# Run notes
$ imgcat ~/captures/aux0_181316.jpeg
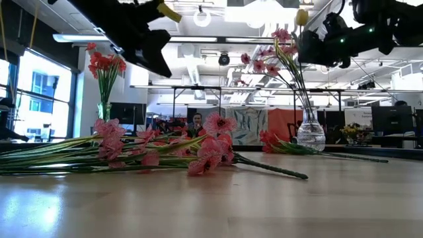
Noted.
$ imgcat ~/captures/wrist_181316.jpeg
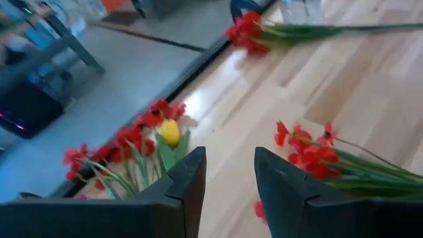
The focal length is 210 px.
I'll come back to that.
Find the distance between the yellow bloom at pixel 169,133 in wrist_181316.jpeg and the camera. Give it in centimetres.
33.8 cm
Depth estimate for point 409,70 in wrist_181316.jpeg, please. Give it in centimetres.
29.3 cm
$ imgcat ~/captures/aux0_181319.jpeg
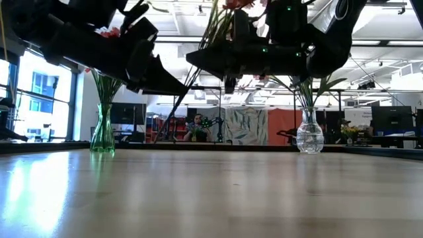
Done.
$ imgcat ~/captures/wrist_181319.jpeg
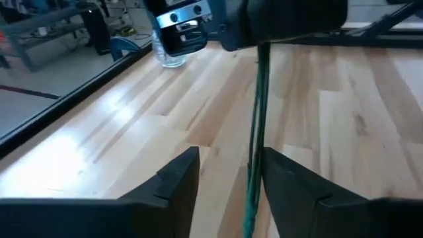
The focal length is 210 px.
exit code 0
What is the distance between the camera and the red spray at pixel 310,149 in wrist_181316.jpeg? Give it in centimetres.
23.8 cm
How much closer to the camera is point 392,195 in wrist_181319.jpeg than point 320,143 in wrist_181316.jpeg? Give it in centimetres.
4.6 cm
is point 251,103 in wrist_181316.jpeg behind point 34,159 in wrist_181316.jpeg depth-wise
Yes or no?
no
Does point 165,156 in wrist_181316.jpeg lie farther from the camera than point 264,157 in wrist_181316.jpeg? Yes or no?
yes
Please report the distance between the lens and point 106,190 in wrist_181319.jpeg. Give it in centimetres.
24.1 cm
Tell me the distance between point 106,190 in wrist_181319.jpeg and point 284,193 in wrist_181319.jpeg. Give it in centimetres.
22.6 cm
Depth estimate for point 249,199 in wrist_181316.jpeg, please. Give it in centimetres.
25.8 cm
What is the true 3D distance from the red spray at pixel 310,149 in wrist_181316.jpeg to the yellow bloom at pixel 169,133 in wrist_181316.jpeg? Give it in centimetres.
20.4 cm
